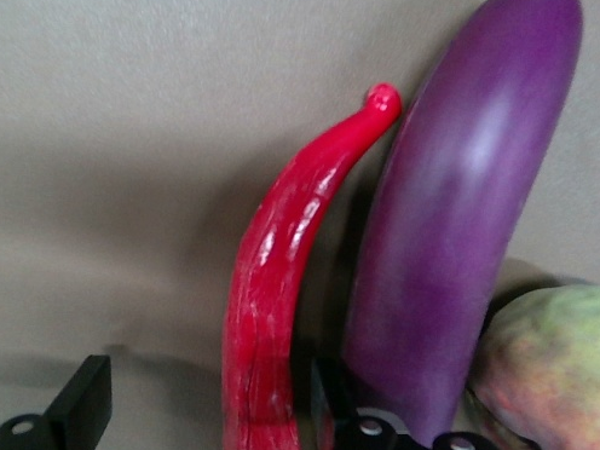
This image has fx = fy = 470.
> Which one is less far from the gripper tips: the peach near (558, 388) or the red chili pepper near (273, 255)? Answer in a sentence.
Of the peach near (558, 388) and the red chili pepper near (273, 255), the one the claw is nearest to is the red chili pepper.
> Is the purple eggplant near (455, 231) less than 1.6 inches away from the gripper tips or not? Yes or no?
No
